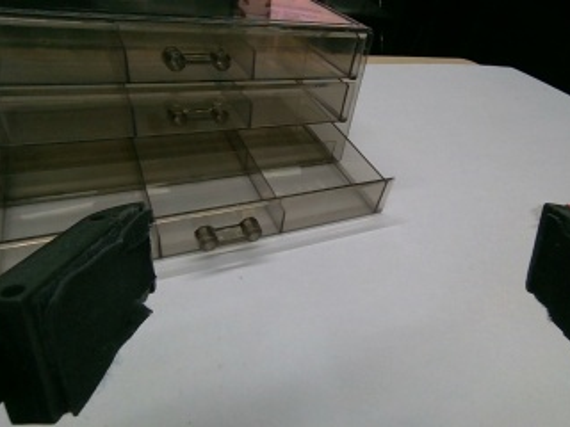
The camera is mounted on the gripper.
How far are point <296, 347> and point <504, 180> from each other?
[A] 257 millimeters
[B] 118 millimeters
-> A
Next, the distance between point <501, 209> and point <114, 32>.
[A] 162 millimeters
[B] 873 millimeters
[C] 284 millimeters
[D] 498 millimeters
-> C
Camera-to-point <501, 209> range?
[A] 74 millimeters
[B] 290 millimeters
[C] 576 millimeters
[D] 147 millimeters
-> B
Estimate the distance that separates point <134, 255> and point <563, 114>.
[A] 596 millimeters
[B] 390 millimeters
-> A
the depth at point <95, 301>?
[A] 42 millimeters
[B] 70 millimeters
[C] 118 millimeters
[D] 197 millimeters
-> B
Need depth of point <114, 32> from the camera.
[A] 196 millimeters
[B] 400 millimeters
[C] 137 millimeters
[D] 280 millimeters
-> A
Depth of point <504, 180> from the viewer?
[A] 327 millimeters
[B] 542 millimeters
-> A
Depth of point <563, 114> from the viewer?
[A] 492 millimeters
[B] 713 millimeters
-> A
